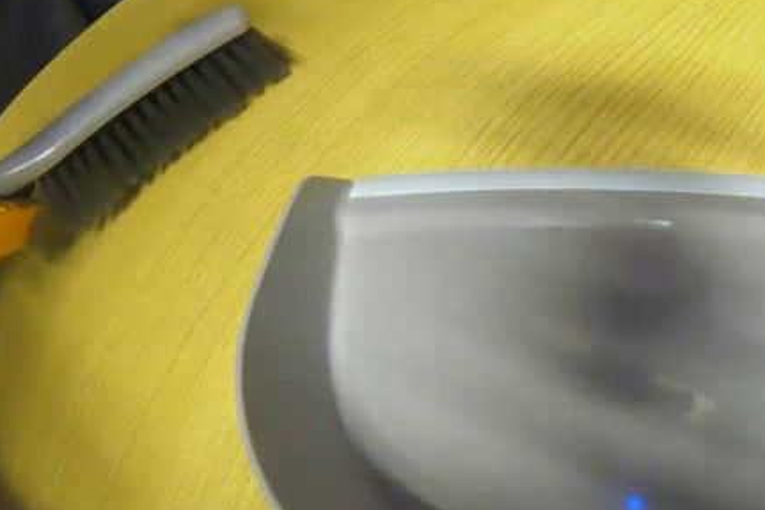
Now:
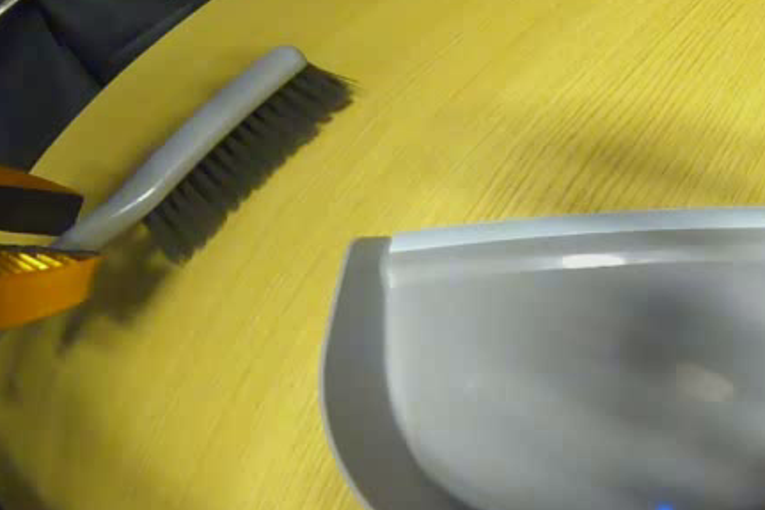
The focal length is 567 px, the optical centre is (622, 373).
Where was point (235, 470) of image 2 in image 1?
[169, 446]
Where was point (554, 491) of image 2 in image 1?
[524, 501]
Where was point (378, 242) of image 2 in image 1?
[337, 184]
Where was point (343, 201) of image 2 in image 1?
[314, 144]
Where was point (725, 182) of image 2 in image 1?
[751, 149]
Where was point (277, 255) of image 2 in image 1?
[235, 203]
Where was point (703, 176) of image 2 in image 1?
[725, 145]
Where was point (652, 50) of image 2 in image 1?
[678, 6]
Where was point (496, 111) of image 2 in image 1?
[497, 55]
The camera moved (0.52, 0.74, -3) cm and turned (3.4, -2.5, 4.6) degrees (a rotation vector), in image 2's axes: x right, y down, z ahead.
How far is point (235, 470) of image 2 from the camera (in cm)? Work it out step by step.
In image 1: (169, 446)
Lens distortion: too large to triangulate
Depth by eye: about 18.8 cm
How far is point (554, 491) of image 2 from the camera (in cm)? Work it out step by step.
In image 1: (524, 501)
Lens distortion: too large to triangulate
Depth by eye: about 18.0 cm
